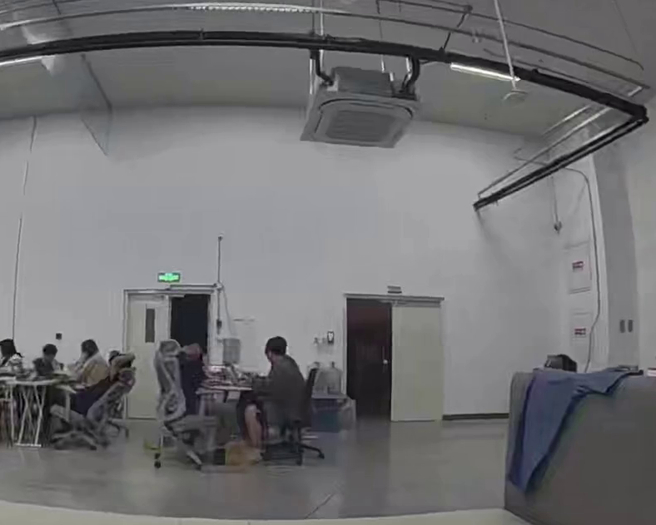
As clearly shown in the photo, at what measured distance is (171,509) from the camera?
2775 millimetres

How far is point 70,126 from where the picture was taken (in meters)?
7.416

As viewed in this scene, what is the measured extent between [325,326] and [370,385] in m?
1.211

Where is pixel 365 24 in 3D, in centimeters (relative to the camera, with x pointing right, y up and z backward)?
(53.3, 303.8, -563.2)

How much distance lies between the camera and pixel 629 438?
98.5cm

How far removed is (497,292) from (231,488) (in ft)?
20.425

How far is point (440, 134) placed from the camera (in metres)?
8.580

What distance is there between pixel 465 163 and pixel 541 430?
7.830 m

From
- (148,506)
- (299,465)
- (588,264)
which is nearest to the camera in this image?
(148,506)

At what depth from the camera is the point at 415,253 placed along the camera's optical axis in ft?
26.324

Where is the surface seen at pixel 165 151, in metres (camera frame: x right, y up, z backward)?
(-2.682, 1.943, -7.622)

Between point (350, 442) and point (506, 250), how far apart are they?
4.772 meters

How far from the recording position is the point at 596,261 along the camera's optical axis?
740.9 cm

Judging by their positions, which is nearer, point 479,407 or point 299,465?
point 299,465

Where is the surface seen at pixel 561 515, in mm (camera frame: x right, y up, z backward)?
(723, -714, -1174)

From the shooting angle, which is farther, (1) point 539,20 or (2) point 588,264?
(2) point 588,264

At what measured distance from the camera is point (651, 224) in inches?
273.40

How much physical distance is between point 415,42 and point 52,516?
6378 mm

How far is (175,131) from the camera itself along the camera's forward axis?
7.718 meters

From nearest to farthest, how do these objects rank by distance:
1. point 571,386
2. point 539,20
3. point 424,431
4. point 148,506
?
point 571,386
point 148,506
point 539,20
point 424,431

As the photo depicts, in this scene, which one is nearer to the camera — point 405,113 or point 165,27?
point 405,113

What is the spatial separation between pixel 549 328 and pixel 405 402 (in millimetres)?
3165

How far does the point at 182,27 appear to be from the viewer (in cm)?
562.2
